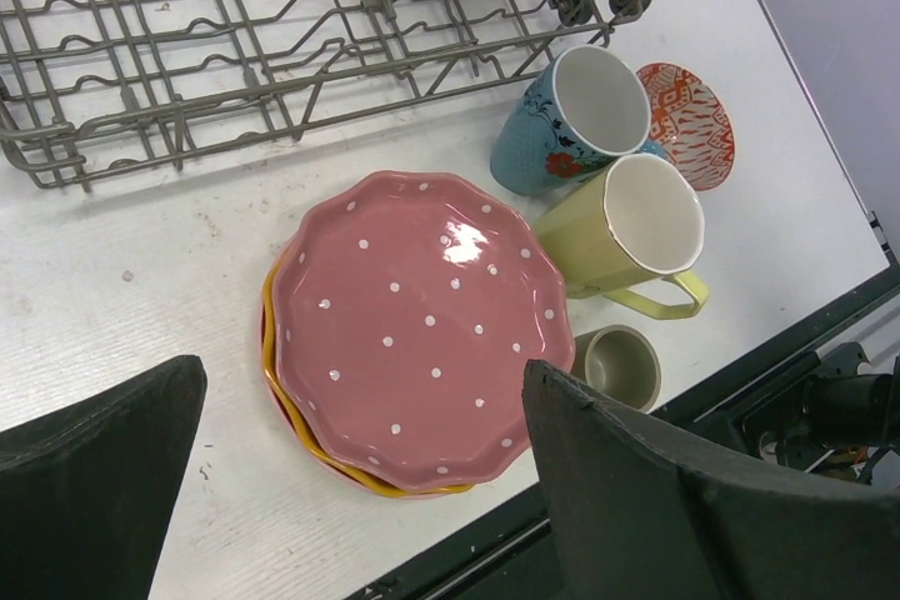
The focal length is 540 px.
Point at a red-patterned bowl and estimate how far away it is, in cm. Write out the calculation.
Location: (690, 130)
Edge pixels: (639, 70), (730, 169)
Span in pixels = sqrt((730 - 639)^2 + (169 - 70)^2) = 134 px
Real span: about 11.7 cm
Distance from the camera = focal length * real span / span in pixels = 540 * 11.7 / 134 = 47.1 cm
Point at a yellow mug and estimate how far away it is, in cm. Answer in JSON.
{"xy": [595, 238], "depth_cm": 33.9}
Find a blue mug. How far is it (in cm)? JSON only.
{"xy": [544, 149], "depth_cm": 37.3}
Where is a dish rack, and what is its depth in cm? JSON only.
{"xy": [113, 86], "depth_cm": 35.4}
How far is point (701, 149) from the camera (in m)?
0.486
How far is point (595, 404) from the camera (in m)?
0.104
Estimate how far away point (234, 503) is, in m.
0.331
